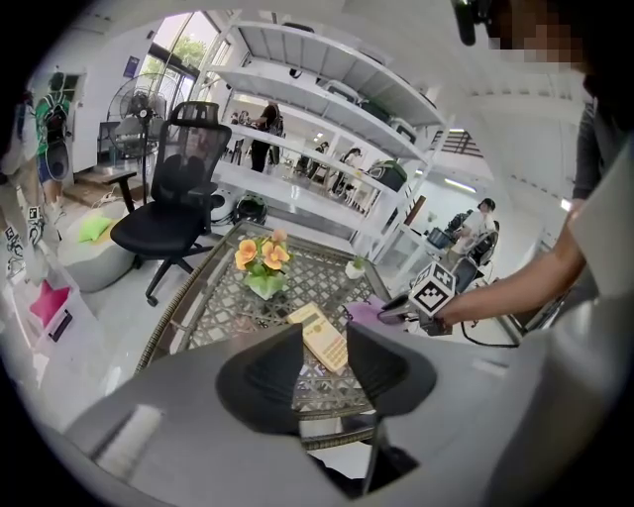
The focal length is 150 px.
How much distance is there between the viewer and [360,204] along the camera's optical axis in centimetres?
413.4

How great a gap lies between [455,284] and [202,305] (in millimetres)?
518

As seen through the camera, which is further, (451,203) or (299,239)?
(451,203)

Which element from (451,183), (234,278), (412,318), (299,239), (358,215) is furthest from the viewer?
(451,183)

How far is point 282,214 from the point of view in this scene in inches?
70.25

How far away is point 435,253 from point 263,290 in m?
1.928

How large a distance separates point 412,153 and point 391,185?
0.345 meters

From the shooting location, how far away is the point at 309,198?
1406 millimetres

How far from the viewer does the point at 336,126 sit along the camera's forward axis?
1.256m

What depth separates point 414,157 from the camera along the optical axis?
1097mm

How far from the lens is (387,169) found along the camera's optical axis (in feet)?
3.572

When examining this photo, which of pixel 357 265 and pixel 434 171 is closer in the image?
pixel 357 265

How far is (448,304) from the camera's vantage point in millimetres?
234

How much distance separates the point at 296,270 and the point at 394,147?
1.461 meters

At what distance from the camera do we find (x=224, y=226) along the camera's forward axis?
3.963 feet

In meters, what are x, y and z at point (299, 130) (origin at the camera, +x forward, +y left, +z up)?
(4.048, 0.619, 3.981)

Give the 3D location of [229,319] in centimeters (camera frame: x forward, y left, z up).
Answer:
(26.1, 18.1, -13.7)
